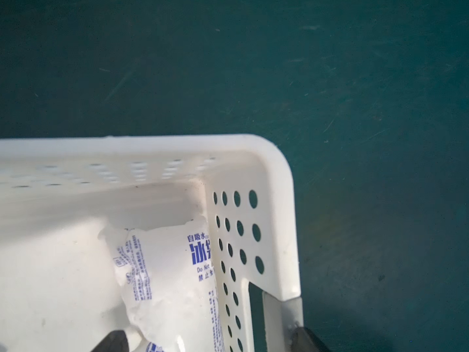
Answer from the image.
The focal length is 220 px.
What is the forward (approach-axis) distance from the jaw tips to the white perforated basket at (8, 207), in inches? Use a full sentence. The gripper's remaining advance to be level with the white perforated basket at (8, 207) is 2 inches.
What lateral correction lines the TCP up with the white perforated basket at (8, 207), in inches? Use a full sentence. The left/right displacement of the white perforated basket at (8, 207) relative to the tool tip is 5 inches left.
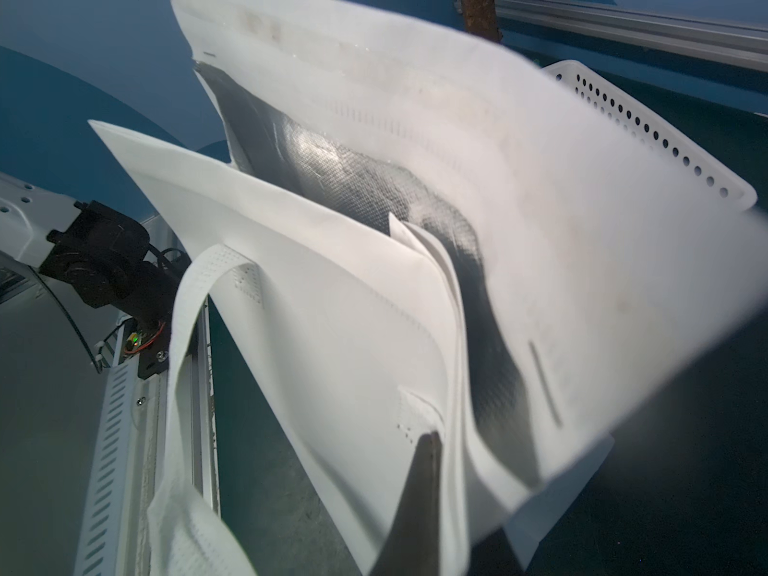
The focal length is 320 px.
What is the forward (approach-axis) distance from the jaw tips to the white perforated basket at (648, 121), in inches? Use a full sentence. The gripper's remaining advance to be level with the white perforated basket at (648, 121) is 12 inches.
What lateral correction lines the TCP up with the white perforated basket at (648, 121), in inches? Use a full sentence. The left/right displacement of the white perforated basket at (648, 121) relative to the tool tip is 9 inches right.
